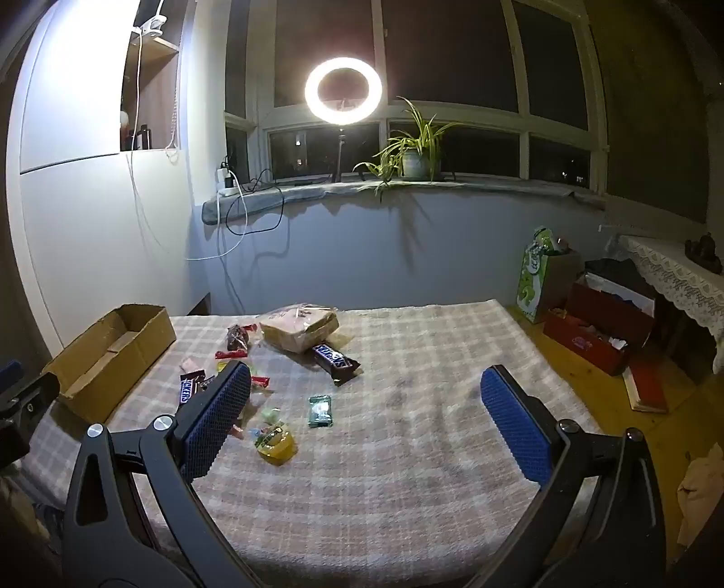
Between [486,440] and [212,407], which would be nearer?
[212,407]

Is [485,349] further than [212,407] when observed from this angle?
Yes

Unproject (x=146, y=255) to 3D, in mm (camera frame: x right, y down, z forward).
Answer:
(-571, -80, 571)

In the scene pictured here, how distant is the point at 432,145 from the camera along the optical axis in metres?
0.74

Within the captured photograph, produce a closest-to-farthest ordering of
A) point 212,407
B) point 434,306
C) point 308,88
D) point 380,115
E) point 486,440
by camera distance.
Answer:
point 212,407, point 486,440, point 434,306, point 308,88, point 380,115

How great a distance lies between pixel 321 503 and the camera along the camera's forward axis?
183 millimetres

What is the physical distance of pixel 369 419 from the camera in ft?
0.90

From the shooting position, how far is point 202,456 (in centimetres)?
6.2

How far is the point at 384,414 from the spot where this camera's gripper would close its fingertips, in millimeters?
184

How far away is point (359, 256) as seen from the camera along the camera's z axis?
868 millimetres

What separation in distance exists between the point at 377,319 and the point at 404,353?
0.10m

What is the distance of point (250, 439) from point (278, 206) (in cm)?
70.2

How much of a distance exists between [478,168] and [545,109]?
71.6cm

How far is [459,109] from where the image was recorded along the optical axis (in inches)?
51.59

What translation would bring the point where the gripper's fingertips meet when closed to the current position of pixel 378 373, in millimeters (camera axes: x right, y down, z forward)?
(18, 77, 217)

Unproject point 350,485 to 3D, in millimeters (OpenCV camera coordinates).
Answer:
(-11, 178, 202)

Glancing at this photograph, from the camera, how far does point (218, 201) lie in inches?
30.68

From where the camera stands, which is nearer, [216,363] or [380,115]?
[216,363]

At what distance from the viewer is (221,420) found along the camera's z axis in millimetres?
77

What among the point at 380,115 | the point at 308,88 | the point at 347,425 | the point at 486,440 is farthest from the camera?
the point at 380,115

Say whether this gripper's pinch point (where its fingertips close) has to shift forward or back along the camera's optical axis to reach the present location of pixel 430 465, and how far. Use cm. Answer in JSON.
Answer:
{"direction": "forward", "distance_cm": 8.5}

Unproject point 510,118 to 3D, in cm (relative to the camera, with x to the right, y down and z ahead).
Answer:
(90.1, -102.5, 130.8)

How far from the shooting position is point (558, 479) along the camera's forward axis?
4.3 cm

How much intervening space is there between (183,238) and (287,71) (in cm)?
118.0

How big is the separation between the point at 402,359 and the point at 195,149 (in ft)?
3.07

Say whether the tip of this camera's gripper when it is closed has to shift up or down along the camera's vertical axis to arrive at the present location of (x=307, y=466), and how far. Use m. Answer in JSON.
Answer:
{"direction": "down", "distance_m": 0.135}

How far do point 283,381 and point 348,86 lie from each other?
964 mm
